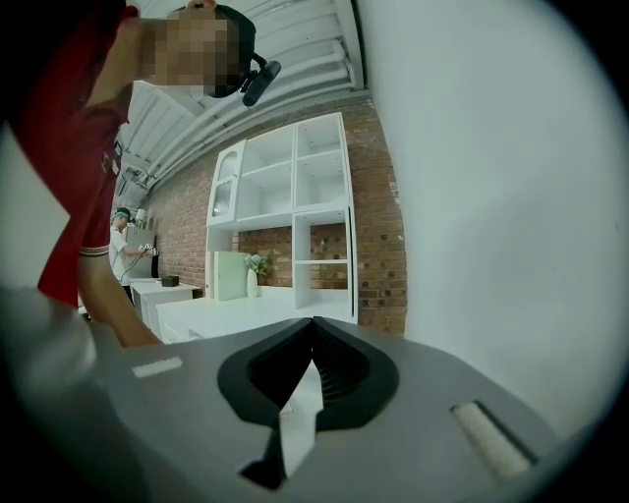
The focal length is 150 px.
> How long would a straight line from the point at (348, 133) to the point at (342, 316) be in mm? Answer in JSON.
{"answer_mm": 1310}
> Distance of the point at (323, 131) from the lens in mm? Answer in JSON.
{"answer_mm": 861}
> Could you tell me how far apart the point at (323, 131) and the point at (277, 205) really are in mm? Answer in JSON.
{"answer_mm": 622}
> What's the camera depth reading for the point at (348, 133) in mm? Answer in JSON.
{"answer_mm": 1017}
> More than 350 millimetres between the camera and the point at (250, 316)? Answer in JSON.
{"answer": true}
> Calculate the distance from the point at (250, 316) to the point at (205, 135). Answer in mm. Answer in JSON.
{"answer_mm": 2062}
